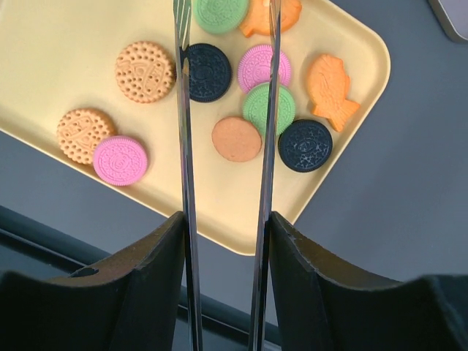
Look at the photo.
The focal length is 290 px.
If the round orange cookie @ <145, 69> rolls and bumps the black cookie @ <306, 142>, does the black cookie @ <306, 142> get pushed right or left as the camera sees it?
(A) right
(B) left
(A) right
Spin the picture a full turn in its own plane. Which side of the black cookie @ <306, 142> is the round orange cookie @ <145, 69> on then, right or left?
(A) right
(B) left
(B) left
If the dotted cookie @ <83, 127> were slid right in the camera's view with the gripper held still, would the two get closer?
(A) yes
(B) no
(A) yes
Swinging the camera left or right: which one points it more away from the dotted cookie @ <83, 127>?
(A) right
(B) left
(A) right
